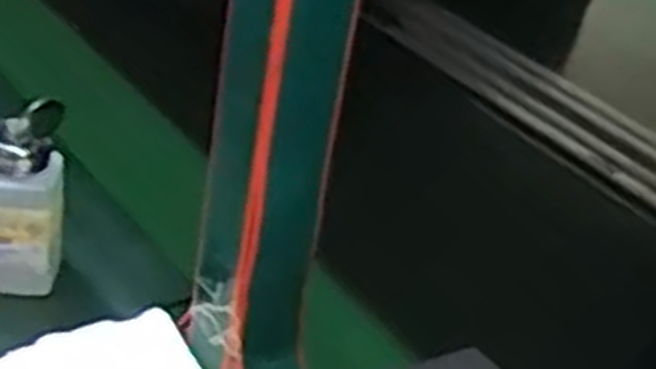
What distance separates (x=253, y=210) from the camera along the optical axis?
57.9 cm

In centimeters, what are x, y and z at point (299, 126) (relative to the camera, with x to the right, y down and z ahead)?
(-1.4, -2.8, 55.8)

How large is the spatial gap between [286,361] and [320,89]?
5.94 inches

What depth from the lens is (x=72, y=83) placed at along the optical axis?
1.003m

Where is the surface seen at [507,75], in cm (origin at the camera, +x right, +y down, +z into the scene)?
(16.6, -10.1, 111.0)

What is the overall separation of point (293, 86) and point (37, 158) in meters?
0.177

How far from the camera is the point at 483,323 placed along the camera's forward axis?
2.989 feet

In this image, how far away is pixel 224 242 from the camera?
602mm

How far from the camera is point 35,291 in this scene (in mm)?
677

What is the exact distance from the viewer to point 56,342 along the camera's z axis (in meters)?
0.624

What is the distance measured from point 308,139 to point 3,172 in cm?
18.2

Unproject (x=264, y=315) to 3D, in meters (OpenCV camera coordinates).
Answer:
(-0.033, 0.068, 0.598)

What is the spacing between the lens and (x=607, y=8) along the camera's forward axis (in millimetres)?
1619

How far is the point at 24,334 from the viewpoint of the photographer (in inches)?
24.56

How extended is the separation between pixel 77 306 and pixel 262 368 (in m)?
0.116

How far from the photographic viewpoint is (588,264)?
0.896 meters
